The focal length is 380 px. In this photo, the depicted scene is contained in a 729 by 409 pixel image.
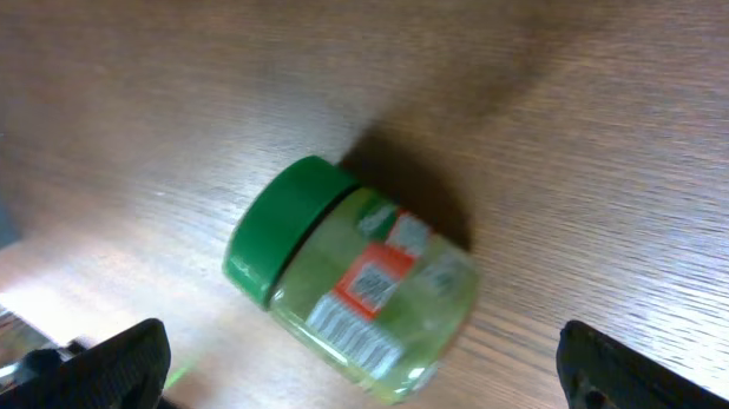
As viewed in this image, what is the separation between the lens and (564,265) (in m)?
0.150

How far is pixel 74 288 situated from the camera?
0.472 m

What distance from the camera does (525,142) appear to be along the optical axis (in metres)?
0.137

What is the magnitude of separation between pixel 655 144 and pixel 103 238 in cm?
42.0

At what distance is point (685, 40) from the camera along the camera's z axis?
10.5 cm

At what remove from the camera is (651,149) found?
119 millimetres

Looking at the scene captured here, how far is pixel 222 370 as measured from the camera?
0.358 m

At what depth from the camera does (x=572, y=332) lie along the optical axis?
0.089 m

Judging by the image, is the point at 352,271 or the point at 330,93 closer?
the point at 352,271

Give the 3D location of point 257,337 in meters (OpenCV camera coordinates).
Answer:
(-0.083, 0.103, 0.294)

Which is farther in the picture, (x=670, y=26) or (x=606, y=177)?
(x=606, y=177)

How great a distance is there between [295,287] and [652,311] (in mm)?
131

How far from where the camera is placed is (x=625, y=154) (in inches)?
4.87

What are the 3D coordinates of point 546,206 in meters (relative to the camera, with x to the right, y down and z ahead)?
(0.068, 0.001, 0.143)

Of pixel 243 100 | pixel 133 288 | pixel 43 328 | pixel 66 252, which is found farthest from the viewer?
pixel 43 328

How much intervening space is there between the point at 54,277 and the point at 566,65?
2.027 feet

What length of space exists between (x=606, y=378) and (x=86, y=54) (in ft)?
1.023

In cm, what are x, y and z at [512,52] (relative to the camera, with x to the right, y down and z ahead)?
(4.9, -5.0, 12.6)

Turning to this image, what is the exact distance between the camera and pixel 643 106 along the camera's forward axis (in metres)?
0.116

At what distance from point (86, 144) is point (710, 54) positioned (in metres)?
0.365

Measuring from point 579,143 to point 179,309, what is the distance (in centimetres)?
34.3

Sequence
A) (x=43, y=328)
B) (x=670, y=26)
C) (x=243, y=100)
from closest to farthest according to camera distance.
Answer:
(x=670, y=26) → (x=243, y=100) → (x=43, y=328)

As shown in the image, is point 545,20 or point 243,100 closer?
point 545,20
